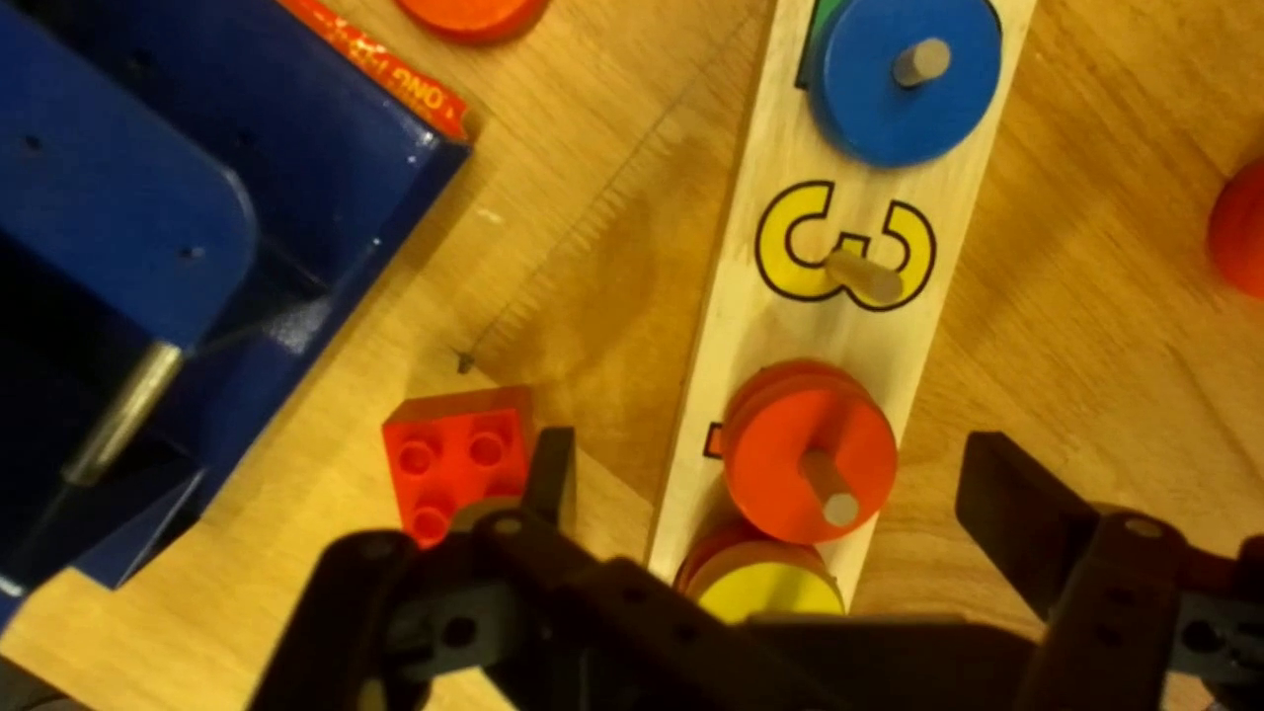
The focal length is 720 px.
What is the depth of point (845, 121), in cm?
14.6
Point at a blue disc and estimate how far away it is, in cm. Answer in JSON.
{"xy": [876, 113], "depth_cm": 14.5}
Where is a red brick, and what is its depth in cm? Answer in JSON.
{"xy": [458, 464], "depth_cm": 16.5}
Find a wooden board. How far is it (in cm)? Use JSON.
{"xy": [731, 295], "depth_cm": 16.5}
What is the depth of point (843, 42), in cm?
14.1
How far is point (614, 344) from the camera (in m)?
0.180
